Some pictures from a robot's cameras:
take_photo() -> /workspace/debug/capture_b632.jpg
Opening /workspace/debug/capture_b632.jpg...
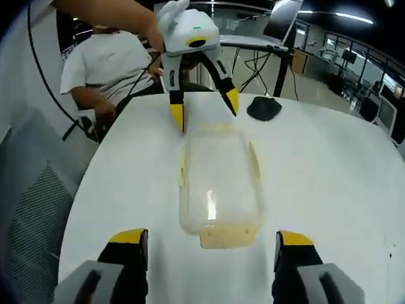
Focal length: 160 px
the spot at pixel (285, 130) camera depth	0.29 meters
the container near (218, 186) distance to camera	0.21 meters
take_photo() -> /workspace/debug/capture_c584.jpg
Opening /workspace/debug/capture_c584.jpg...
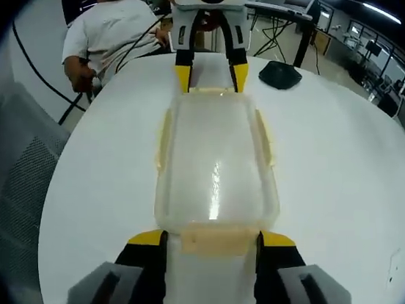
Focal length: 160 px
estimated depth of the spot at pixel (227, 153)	0.16 meters
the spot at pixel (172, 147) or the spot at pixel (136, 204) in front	The spot at pixel (136, 204)
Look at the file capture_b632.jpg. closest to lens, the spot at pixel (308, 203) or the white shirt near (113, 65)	The spot at pixel (308, 203)
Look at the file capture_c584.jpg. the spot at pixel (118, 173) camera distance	0.16 meters
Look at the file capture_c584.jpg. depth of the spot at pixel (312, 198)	0.13 meters
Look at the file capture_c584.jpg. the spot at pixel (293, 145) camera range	0.17 meters
